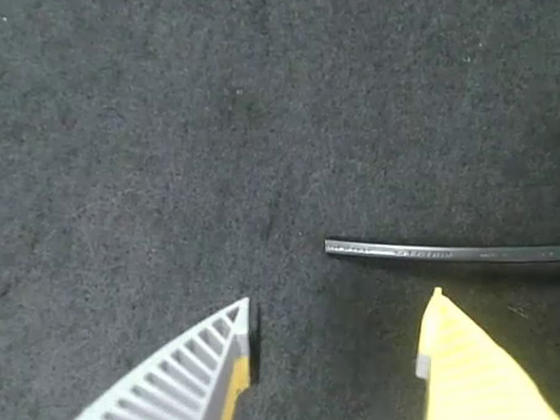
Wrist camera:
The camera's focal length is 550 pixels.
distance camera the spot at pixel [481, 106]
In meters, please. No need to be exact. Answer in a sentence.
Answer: In this image, the depth of the spot at pixel [481, 106] is roughly 0.17 m.
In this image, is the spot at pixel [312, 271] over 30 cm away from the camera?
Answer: nope
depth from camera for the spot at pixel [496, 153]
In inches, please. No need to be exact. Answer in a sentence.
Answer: The distance between the lens and the spot at pixel [496, 153] is 7 in.
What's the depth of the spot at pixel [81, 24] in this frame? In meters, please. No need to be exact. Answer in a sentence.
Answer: The spot at pixel [81, 24] is at a depth of 0.18 m.
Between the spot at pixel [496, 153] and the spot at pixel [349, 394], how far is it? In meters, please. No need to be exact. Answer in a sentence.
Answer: distance from the spot at pixel [349, 394] to the spot at pixel [496, 153] is roughly 0.09 m
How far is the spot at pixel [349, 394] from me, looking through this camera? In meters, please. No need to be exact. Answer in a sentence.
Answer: In this image, the depth of the spot at pixel [349, 394] is roughly 0.17 m.
